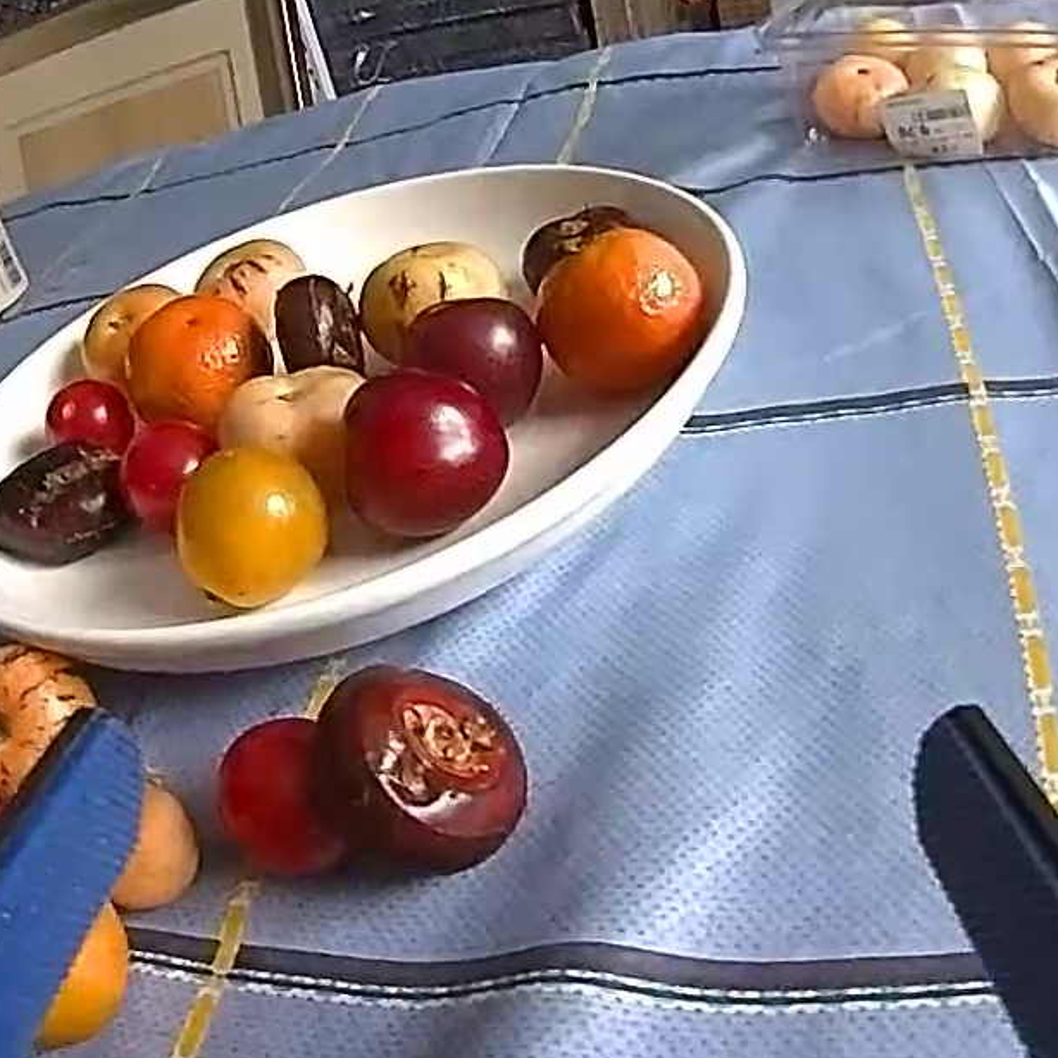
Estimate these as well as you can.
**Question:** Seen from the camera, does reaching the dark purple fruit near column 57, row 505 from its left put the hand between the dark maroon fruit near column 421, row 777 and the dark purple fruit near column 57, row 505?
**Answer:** no

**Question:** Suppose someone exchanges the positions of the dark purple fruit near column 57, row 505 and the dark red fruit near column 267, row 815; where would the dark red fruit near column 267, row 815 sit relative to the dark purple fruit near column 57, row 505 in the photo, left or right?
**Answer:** left

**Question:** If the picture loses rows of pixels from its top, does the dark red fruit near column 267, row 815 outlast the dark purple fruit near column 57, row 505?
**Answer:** yes

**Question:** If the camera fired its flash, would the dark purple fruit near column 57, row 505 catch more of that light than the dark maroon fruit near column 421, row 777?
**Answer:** no

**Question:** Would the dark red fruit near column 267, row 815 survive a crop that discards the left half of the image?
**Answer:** no

